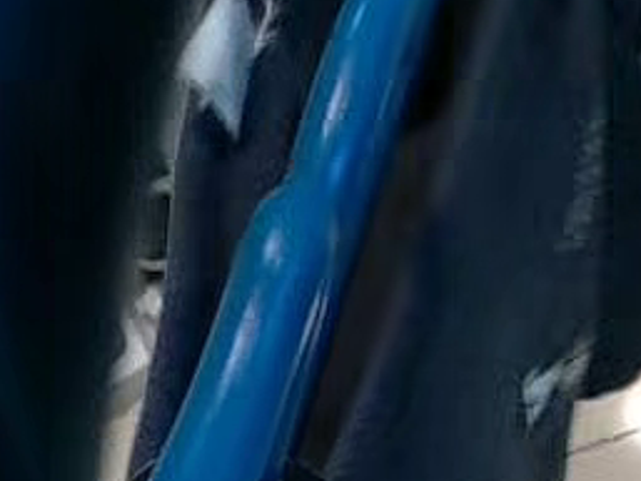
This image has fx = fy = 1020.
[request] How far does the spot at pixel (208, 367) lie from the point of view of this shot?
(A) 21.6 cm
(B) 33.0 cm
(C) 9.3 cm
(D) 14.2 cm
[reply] (C) 9.3 cm
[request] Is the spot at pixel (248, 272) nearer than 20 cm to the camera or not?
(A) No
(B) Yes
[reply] (B) Yes
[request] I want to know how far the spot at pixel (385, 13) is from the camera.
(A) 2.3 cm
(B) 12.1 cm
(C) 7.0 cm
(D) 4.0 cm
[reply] (B) 12.1 cm
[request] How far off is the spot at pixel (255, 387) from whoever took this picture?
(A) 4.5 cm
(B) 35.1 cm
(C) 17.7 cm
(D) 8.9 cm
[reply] (D) 8.9 cm
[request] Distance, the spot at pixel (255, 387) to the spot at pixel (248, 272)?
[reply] 1.4 cm
